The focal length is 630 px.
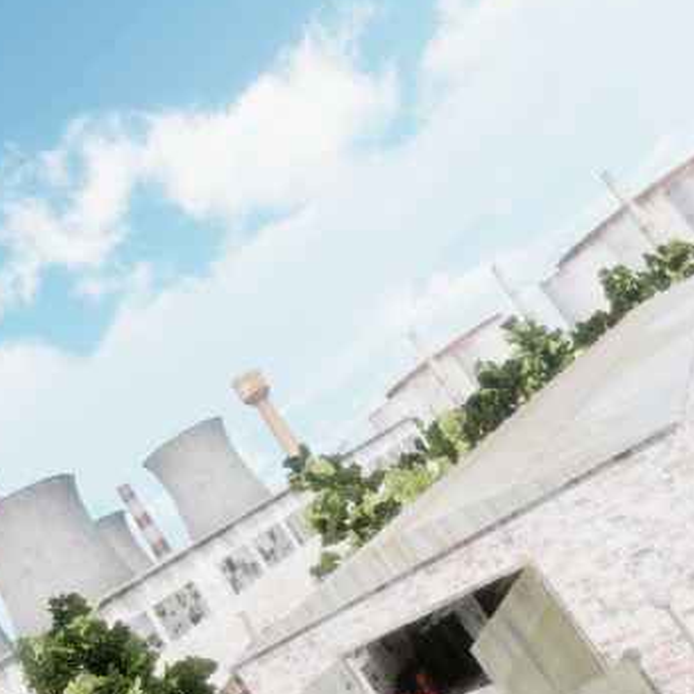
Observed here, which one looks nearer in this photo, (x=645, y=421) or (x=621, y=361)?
(x=645, y=421)

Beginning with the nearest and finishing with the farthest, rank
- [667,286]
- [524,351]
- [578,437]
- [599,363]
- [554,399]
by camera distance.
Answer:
1. [578,437]
2. [554,399]
3. [599,363]
4. [524,351]
5. [667,286]

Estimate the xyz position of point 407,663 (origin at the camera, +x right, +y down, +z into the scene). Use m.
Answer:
(2.00, 10.52, 20.19)

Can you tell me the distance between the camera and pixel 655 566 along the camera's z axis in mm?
10623

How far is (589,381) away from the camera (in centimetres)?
2064

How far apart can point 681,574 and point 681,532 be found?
75 cm

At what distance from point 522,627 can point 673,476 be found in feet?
11.8

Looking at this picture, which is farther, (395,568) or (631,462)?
(395,568)

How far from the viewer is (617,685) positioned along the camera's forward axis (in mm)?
10079

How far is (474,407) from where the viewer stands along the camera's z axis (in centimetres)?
4461

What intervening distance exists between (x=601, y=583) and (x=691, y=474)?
8.56ft

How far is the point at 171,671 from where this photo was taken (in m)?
18.5

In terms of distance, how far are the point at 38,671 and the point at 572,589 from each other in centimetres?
1517

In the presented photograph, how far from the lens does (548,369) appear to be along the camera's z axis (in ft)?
194

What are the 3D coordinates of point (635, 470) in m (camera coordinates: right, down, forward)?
(4.89, 2.16, 10.57)

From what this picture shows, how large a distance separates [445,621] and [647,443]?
13.2 m

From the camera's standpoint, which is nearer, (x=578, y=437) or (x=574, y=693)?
(x=574, y=693)

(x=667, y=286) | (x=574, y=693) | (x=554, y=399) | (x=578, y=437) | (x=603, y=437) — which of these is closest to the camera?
(x=574, y=693)

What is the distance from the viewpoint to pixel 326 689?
45.7 ft

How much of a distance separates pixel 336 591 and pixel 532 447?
557 centimetres

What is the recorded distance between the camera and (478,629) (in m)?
18.7

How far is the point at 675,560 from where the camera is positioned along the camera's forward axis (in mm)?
10445

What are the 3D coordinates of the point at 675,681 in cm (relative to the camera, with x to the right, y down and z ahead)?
(579, 594, 1073)
